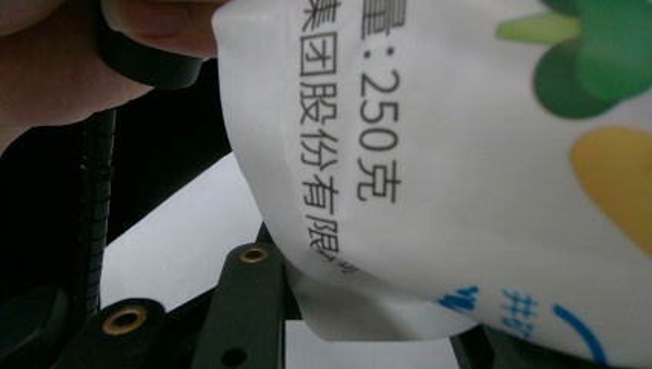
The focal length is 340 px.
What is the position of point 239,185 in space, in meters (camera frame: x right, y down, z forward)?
(-0.091, 0.001, 0.354)

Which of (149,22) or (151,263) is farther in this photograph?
(151,263)

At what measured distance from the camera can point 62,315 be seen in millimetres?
283

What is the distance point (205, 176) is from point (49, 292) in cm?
18.3

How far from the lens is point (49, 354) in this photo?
27.2 centimetres

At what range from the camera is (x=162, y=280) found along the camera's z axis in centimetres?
29.4

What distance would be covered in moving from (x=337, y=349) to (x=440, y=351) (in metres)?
0.053

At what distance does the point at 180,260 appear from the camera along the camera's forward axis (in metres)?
0.303

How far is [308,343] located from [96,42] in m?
0.170

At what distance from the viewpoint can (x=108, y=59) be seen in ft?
0.311

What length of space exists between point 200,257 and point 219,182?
0.358 feet

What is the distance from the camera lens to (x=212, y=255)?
286 mm

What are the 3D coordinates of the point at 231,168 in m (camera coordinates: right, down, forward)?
(-0.110, -0.018, 0.391)

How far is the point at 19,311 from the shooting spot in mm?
297

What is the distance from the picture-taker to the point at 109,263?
357mm

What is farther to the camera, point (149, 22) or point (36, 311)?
point (36, 311)
